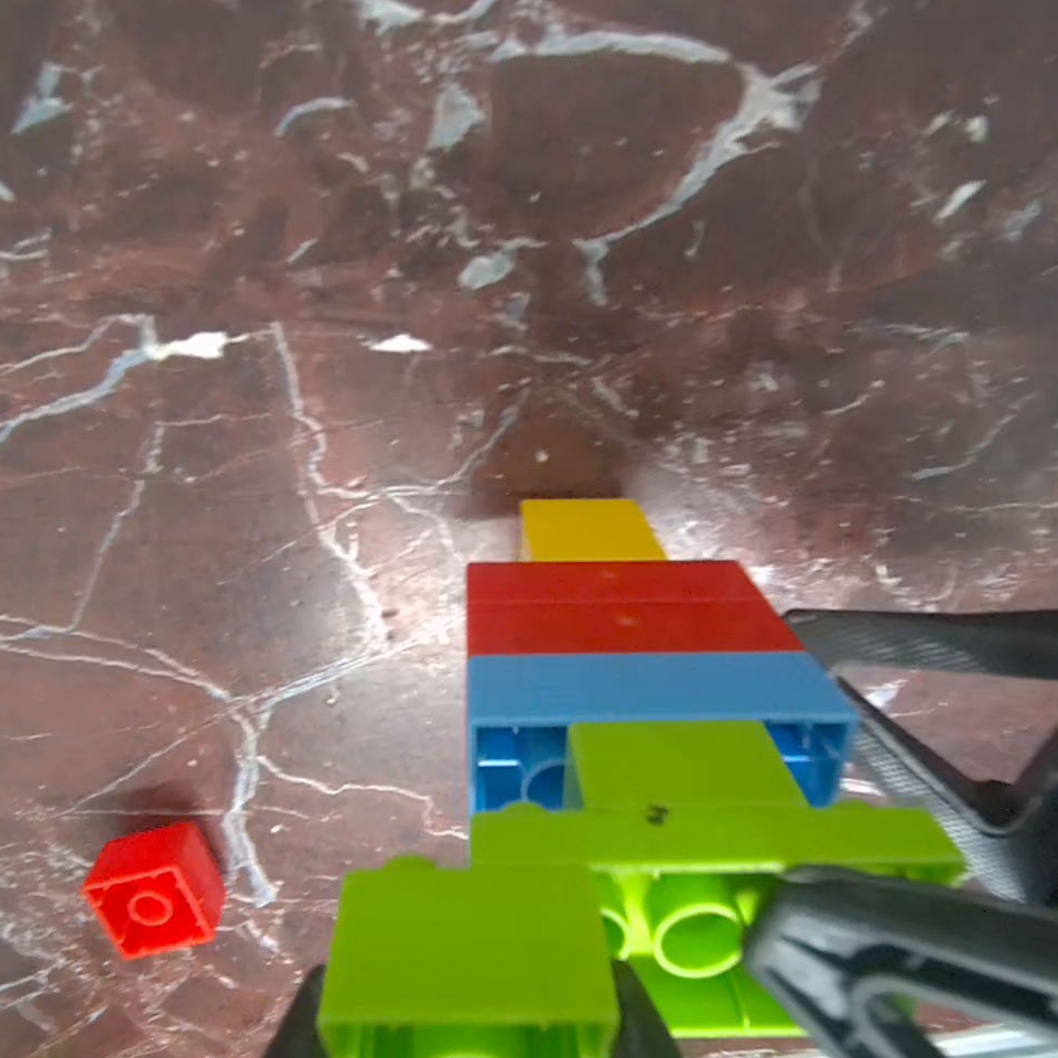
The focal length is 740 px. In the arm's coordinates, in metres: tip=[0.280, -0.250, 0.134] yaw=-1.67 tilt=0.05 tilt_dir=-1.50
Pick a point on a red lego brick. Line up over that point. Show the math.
Red lego brick: pixel (158, 894)
Where the gripper would land: (471, 993)
Error right in the image: about -0.093 m
Error up in the image: about -0.103 m (measured in the arm's xy plane; from this camera angle, the point appears above the landing spot)
Image right, in the arm's axes = (cos(yaw), sin(yaw)) = (cos(-1.67), sin(-1.67)) = (-0.099, -0.995)
Image up, in the arm's axes = (-sin(yaw), cos(yaw)) = (0.995, -0.099)
Move = error right * image right + error up * image up = -0.093 * (-0.099, -0.995) + (-0.103) * (0.995, -0.099) = (-0.093, 0.103) m
New position = tip + move = (0.280, -0.250) + (-0.093, 0.103) = (0.187, -0.147) m
Distance to move = sqrt((-0.093)^2 + 0.103^2) = 0.139 m
Lined up to begin with (within 0.02 m)? 0.139 >= 0.02, so no
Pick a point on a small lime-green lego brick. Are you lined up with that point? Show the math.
Small lime-green lego brick: pixel (466, 1018)
Where the gripper would land: (471, 993)
Error right in the image: about -0.001 m
Error up in the image: about 0.014 m (measured in the arm's xy plane; from this camera angle, the point appears below the landing spot)
Image right, in the arm's axes = (cos(yaw), sin(yaw)) = (cos(-1.67), sin(-1.67)) = (-0.099, -0.995)
Image up, in the arm's axes = (-sin(yaw), cos(yaw)) = (0.995, -0.099)
Move = error right * image right + error up * image up = -0.001 * (-0.099, -0.995) + 0.014 * (0.995, -0.099) = (0.014, 0.000) m
New position = tip + move = (0.280, -0.250) + (0.014, 0.000) = (0.294, -0.250) m
Distance to move = sqrt(0.014^2 + 0.000^2) = 0.014 m
Lined up (within 0.02 m)? 0.014 < 0.02, so yes
